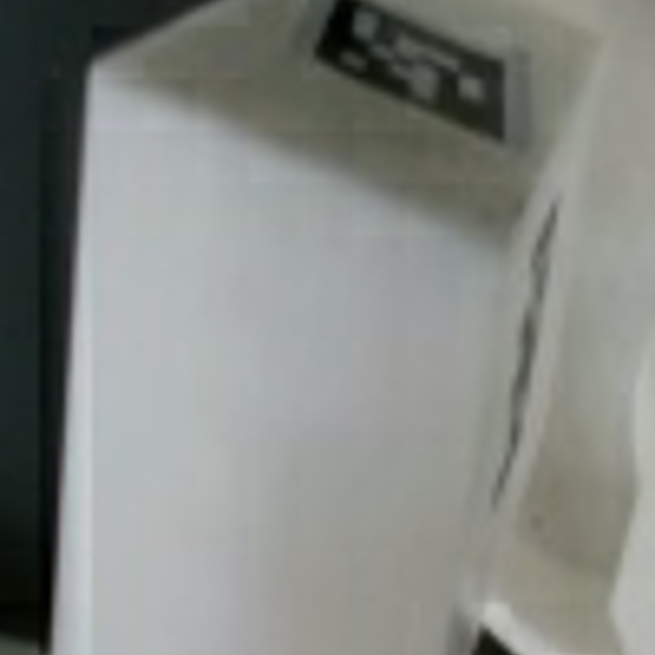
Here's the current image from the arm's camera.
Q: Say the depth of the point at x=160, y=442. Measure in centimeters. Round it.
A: 9
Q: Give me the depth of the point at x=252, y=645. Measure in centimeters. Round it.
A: 10
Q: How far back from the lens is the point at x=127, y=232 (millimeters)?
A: 91
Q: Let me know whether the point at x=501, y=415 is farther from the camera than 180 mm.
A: no
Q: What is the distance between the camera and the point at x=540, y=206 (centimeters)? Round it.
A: 10
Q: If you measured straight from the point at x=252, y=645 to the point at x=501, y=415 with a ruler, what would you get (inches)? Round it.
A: 1
